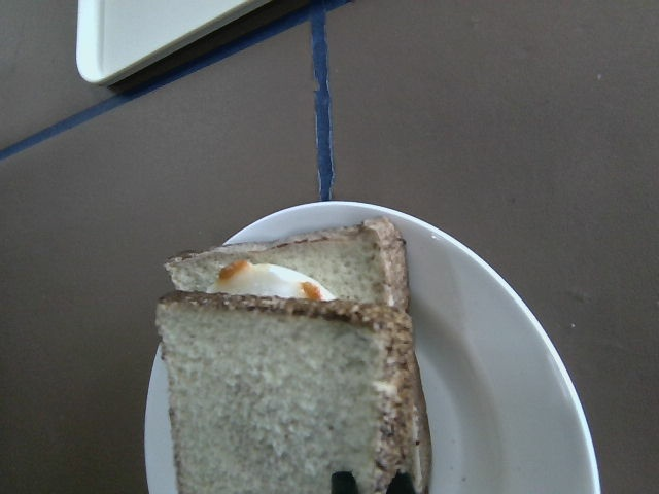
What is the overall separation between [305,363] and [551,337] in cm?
9.7

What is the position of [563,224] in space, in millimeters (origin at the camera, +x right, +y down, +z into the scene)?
(91, -8, 185)

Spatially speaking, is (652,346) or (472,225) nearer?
(652,346)

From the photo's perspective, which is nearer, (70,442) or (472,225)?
(472,225)

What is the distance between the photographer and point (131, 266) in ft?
1.064

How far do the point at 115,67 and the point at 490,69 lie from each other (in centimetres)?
28.3

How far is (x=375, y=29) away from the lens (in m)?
0.243

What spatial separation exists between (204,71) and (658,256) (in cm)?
27.1

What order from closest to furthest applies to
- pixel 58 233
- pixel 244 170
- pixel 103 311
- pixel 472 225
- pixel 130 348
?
pixel 472 225 < pixel 244 170 < pixel 130 348 < pixel 103 311 < pixel 58 233

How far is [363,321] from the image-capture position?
141 mm

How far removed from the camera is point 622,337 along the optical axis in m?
0.170

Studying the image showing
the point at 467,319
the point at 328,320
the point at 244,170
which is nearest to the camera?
the point at 328,320

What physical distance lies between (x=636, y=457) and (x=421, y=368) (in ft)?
0.260

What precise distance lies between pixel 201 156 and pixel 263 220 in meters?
0.103

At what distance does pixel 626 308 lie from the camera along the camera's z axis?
0.171 meters

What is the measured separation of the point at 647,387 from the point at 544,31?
5.70 inches

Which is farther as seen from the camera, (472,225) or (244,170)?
(244,170)

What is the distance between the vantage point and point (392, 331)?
0.140 metres

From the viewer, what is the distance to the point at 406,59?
232mm

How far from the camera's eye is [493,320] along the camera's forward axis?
174 mm

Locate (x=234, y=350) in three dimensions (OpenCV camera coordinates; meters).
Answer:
(-0.034, 0.038, 0.170)

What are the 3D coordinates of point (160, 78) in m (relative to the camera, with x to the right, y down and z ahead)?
(-0.119, -0.117, 0.333)

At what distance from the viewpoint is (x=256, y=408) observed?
0.543ft
